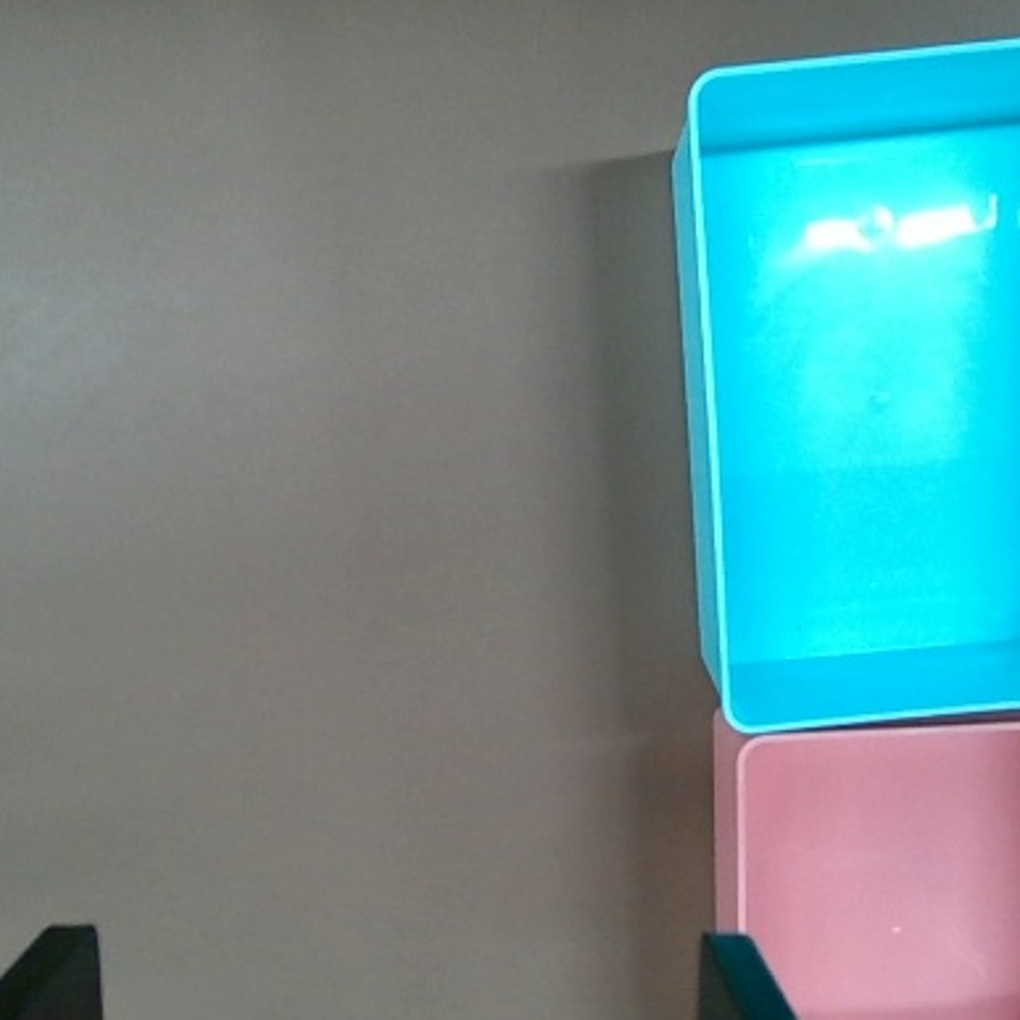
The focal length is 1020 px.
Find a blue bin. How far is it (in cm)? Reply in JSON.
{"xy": [947, 243], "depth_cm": 57.6}
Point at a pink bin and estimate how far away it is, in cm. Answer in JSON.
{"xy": [963, 897], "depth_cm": 63.6}
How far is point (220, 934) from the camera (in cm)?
64.7
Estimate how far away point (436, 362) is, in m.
0.590
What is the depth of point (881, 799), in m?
0.626
